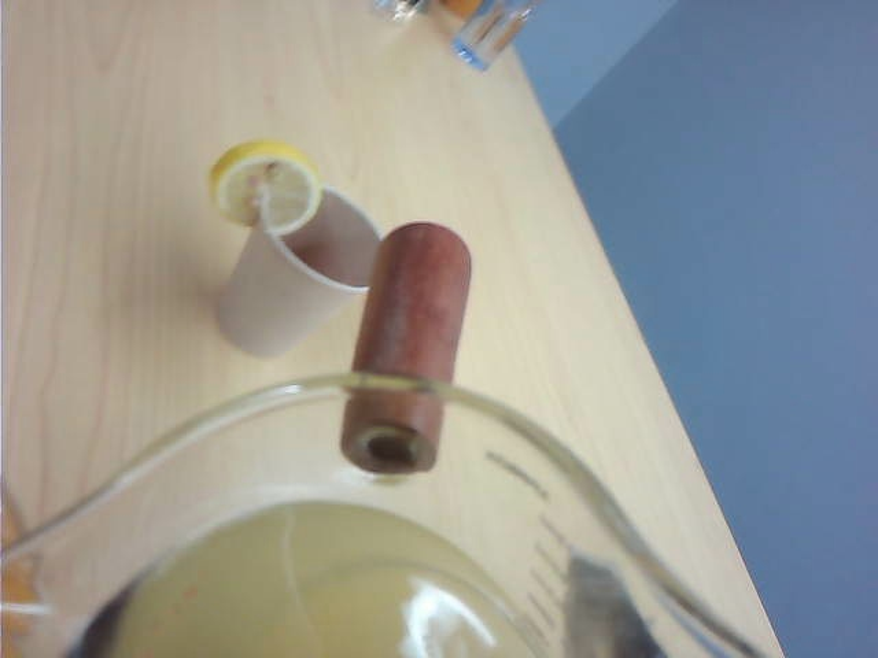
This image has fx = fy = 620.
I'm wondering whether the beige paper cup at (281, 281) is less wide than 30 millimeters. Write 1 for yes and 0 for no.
0
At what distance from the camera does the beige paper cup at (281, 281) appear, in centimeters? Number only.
32.3
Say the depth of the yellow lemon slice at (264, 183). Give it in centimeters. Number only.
31.9
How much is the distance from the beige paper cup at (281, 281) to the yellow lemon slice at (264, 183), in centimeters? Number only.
5.1
